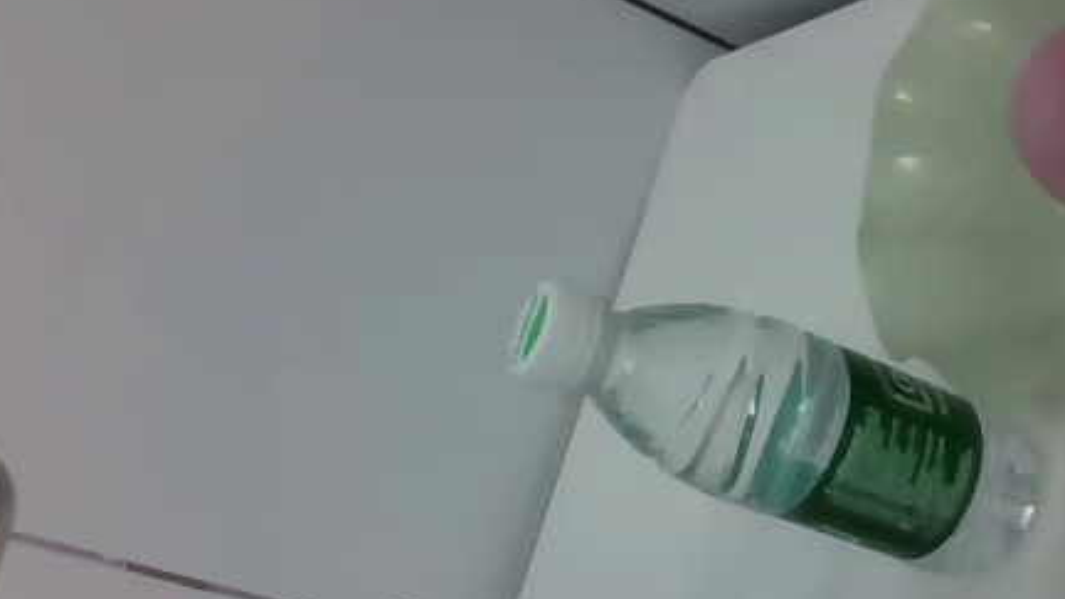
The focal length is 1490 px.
Does a 24 millimetres opening suffice to grasp the bottle across its width?
No
